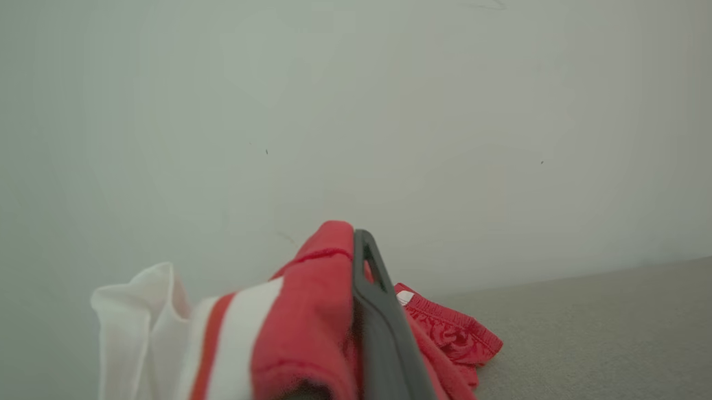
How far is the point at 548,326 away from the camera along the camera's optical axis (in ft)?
1.440

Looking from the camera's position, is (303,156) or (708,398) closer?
(708,398)

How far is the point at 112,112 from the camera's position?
1.773 feet

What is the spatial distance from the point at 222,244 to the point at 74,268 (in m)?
0.262

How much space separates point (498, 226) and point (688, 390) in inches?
16.20

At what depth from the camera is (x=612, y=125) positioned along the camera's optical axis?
0.686 m

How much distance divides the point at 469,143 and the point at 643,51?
0.408 metres

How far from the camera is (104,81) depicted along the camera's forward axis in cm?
53.1

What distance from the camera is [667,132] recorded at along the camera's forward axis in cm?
71.4

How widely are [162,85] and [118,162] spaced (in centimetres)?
15.0

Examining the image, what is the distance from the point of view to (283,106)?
58.5 centimetres

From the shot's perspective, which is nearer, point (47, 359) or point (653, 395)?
point (653, 395)

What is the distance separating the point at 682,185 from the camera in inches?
29.48

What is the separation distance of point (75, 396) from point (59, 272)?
0.868 ft

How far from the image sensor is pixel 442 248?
26.99 inches

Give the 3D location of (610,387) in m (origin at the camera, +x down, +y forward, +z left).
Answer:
(0.194, 0.324, -0.262)

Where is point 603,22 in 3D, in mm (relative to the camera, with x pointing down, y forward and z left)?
(-339, 640, -473)

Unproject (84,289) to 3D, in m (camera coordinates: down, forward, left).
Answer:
(0.163, 0.579, 0.495)

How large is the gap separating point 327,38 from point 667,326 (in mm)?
654

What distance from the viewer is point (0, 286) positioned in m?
0.553

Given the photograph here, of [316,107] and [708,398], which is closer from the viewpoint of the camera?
[708,398]
